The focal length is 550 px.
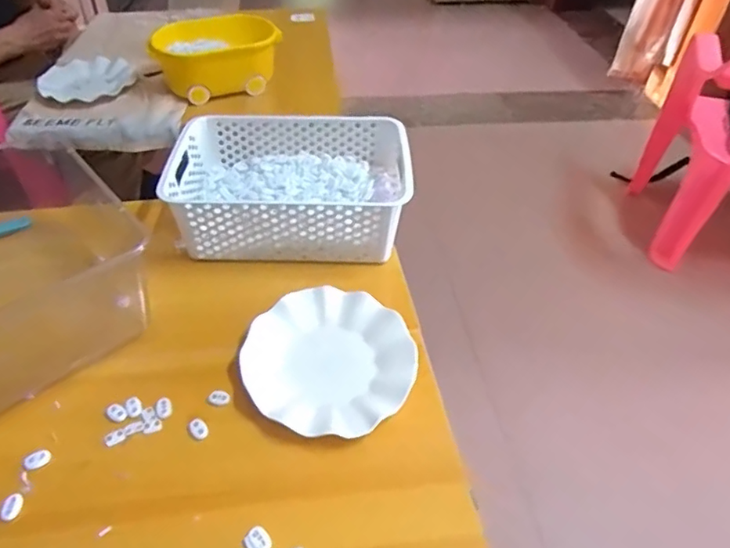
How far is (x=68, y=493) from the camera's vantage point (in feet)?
1.627

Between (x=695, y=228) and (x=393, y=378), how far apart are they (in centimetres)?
110.3

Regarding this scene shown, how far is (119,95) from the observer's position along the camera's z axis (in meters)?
1.011

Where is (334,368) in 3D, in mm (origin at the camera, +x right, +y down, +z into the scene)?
(-36, 102, 607)

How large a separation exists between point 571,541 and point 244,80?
4.019 feet

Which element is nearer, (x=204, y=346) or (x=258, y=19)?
(x=204, y=346)

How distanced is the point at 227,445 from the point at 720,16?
2.079 m

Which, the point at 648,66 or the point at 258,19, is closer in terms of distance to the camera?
the point at 258,19

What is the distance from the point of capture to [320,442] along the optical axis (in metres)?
0.539

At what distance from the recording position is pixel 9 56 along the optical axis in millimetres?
1063

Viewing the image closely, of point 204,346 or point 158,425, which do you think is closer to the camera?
point 158,425

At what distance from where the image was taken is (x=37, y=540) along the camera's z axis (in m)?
0.471

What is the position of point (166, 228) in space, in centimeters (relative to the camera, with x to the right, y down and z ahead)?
(-28.4, -6.6, 75.9)

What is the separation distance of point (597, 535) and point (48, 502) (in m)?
1.204

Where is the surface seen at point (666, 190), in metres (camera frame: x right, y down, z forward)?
(0.889, -0.252, 1.676)

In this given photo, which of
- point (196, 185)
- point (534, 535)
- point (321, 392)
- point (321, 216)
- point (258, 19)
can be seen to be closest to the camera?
point (321, 392)

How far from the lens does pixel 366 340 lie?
63.0 cm

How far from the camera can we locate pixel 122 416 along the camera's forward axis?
552 millimetres

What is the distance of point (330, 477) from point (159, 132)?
0.710 m

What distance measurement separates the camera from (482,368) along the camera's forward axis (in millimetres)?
1434

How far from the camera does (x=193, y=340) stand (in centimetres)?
62.2

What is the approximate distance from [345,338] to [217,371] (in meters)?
0.146

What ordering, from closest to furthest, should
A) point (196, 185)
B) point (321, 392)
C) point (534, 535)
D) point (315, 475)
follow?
point (315, 475), point (321, 392), point (196, 185), point (534, 535)
